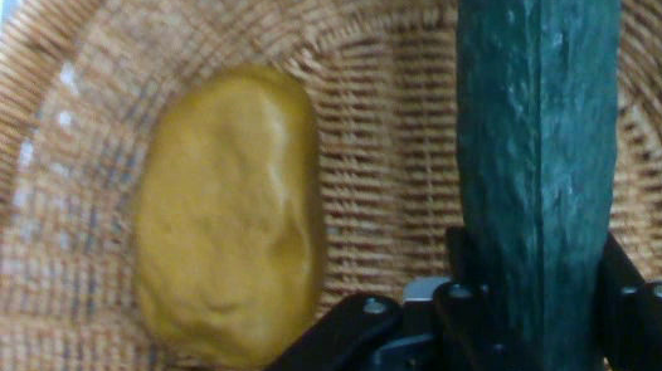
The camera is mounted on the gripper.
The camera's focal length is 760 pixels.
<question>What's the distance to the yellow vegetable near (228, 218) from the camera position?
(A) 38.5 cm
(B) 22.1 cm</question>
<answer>B</answer>
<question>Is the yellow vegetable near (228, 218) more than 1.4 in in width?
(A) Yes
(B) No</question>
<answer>A</answer>
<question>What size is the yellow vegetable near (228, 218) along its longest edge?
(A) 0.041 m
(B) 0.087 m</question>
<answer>B</answer>
